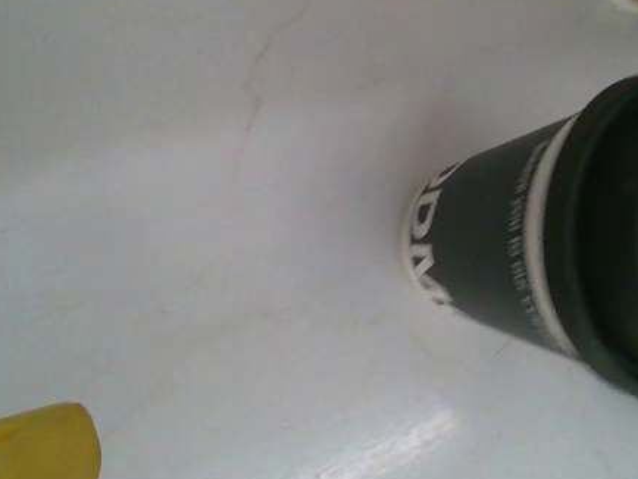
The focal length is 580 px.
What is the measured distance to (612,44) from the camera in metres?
0.28

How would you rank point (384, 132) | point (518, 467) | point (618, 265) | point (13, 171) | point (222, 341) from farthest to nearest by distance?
1. point (518, 467)
2. point (384, 132)
3. point (222, 341)
4. point (13, 171)
5. point (618, 265)

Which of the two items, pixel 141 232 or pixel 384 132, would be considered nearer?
pixel 141 232

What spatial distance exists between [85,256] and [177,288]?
32mm

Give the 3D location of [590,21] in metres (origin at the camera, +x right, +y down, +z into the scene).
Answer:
(0.135, -0.109, 0.275)

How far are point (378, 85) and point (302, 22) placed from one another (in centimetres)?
4.0

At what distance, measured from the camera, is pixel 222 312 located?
216 mm

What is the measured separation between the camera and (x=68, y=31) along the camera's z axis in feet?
0.65

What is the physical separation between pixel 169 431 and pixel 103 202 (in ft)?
0.27

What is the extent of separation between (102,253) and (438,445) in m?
0.16

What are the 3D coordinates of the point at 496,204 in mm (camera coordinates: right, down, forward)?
(51, -10, 164)

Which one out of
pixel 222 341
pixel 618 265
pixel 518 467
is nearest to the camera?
pixel 618 265

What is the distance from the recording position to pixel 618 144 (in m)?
0.14

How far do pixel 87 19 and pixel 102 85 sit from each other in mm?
23

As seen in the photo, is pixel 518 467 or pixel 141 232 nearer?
pixel 141 232

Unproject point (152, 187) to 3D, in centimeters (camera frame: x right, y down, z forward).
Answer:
(-5.8, -1.8, 20.7)

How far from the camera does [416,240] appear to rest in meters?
0.22

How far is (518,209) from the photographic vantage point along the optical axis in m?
0.15

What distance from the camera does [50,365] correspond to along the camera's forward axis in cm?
19.7

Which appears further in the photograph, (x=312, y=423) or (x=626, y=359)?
(x=312, y=423)

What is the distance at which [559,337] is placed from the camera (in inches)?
5.89

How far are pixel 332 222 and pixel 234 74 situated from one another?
2.67 inches

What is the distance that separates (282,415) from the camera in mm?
223
